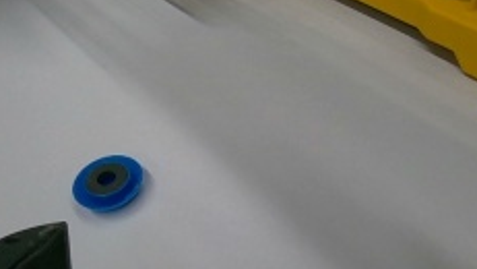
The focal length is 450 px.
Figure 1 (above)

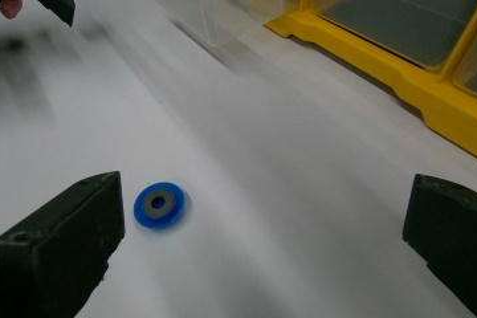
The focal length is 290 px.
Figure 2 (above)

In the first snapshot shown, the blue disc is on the left.
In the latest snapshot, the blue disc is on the left.
